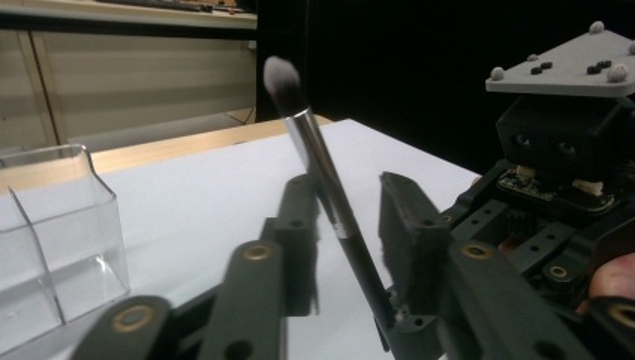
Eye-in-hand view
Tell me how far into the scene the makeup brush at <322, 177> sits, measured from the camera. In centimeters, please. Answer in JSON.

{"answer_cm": 8.8}

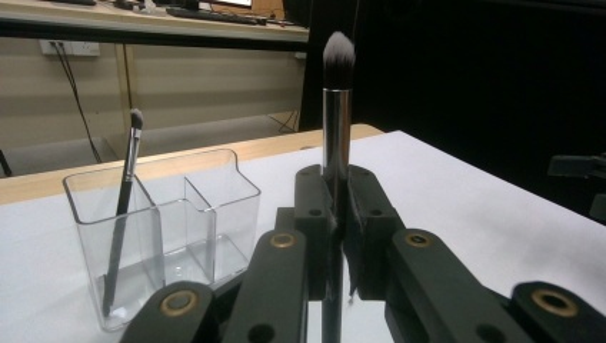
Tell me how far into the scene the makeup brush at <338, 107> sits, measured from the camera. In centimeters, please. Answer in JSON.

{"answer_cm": 8.6}

